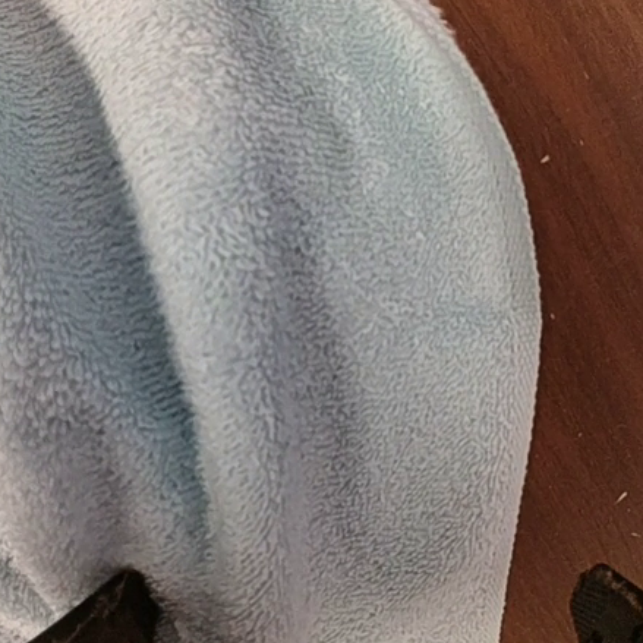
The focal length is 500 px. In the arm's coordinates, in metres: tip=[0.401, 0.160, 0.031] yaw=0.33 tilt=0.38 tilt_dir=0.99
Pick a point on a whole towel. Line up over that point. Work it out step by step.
Whole towel: pixel (211, 324)
Spot straight below the gripper: (341, 559)
Gap right in the picture: about -0.024 m
Gap up in the picture: about 0.058 m
Picture right, in the arm's axes = (cos(yaw), sin(yaw)) = (cos(0.33), sin(0.33)) = (0.946, 0.324)
Picture up, in the arm's axes = (-sin(yaw), cos(yaw)) = (-0.324, 0.946)
Move = gap right * picture right + gap up * picture up = -0.024 * (0.946, 0.324) + 0.058 * (-0.324, 0.946) = (-0.041, 0.047) m
Goal = tip + move = (0.401, 0.160) + (-0.041, 0.047) = (0.360, 0.207) m
Distance to move = sqrt((-0.041)^2 + 0.047^2) = 0.062 m
Lined up before the move (within 0.02 m)? 0.062 >= 0.02, so no
